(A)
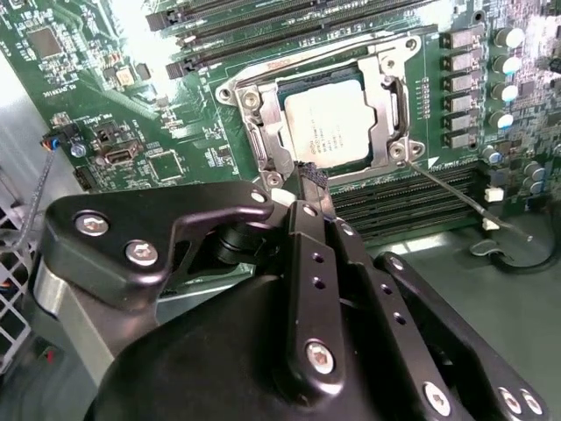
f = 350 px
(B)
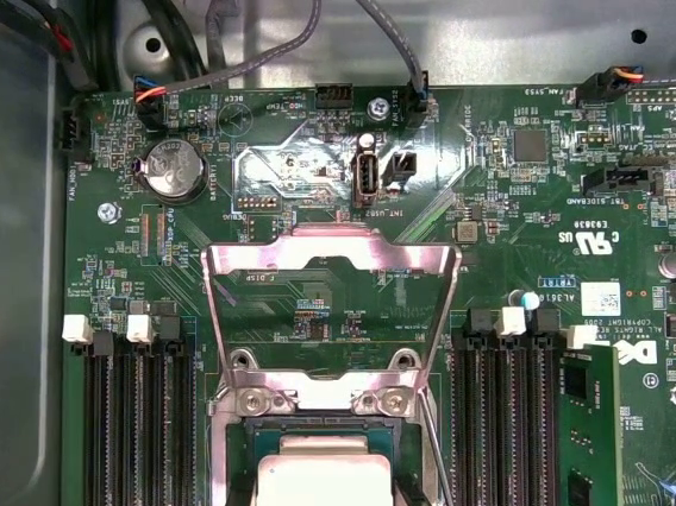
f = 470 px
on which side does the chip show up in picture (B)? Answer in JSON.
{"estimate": "right"}
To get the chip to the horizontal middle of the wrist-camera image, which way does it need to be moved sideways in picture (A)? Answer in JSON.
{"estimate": "right"}
